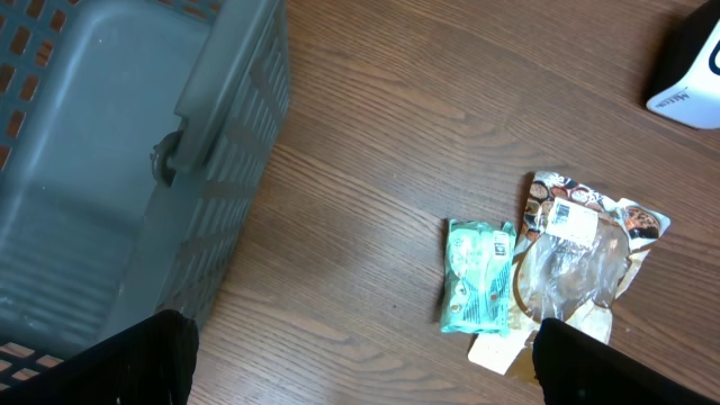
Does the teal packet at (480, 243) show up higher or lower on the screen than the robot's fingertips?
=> higher
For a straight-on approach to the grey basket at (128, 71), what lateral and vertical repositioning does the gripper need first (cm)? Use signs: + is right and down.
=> (-24.5, -3.0)
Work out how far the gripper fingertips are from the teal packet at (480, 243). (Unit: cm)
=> 32.1
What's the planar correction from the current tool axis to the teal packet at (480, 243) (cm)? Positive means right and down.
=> (12.8, 13.7)
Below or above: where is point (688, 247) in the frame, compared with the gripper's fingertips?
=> above
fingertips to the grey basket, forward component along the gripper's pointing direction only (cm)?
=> 33.2
